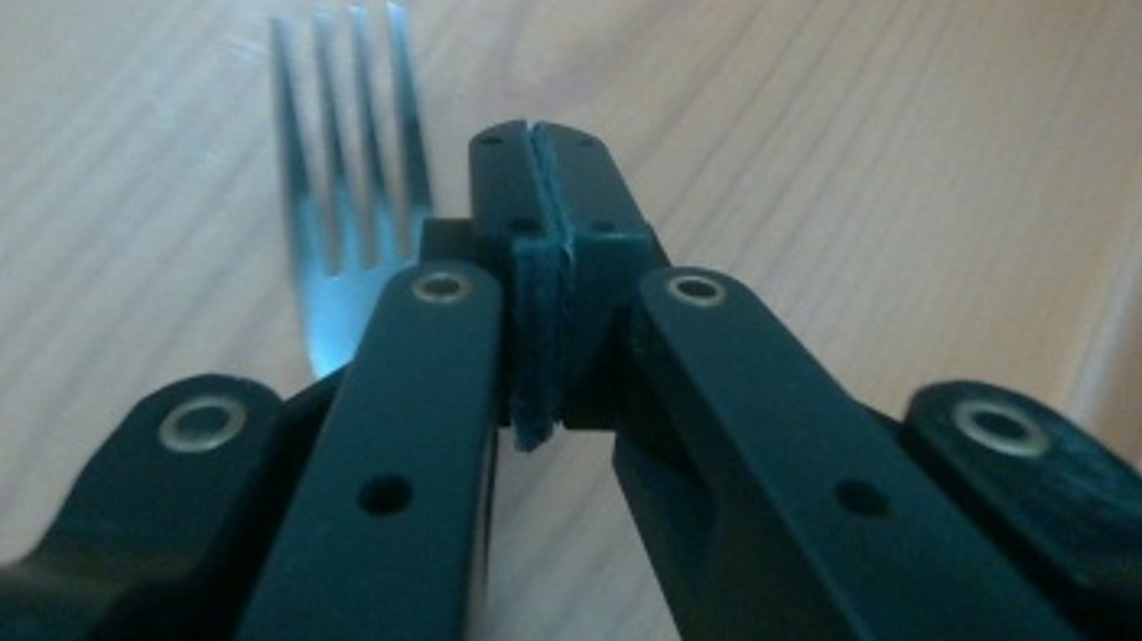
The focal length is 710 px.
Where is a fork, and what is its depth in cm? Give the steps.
Pixel: (353, 239)
Endpoints: (285, 200), (427, 181)
Size in pixels = √((427 - 285)² + (200 - 181)²) = 143 px
Real size ≈ 2.3 cm
Depth = focal length · real size / size in pixels = 710 · 2.3 / 143 = 11.4 cm
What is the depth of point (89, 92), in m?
0.108
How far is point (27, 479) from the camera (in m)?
0.100
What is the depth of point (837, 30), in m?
0.141
